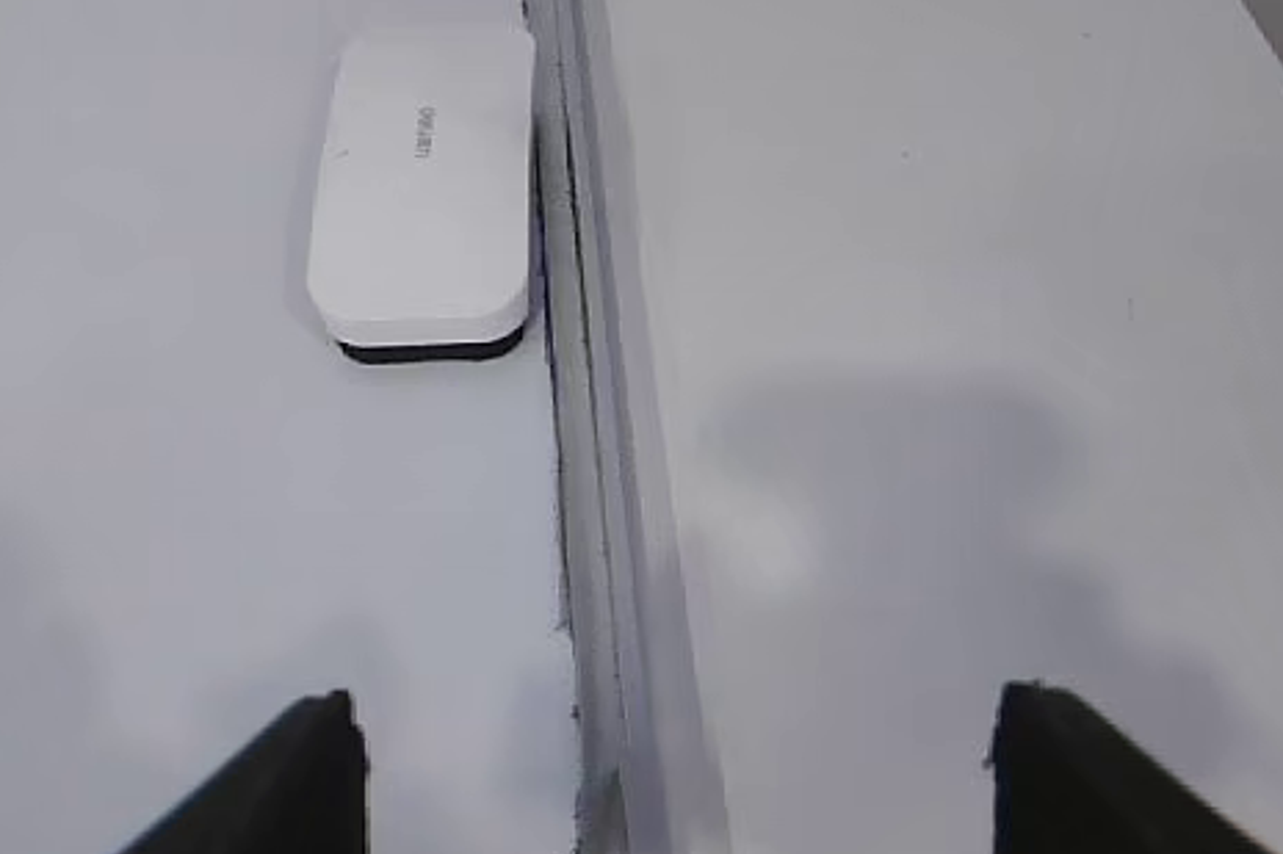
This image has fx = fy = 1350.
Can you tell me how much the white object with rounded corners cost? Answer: I can't tell its price from what I see.
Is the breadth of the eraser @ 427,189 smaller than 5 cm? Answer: no
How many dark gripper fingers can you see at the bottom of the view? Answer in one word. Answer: Two
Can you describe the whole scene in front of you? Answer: I'm looking at smooth, pale surfaces split by a long greyish strip that runs from the top of the view to the bottom. A white block with rounded corners and a dark underside rests to the left of the strip. Dark shapes poke in at the two lower corners, and soft shadows fall across the surface on the right.
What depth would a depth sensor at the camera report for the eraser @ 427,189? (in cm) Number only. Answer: 39.0
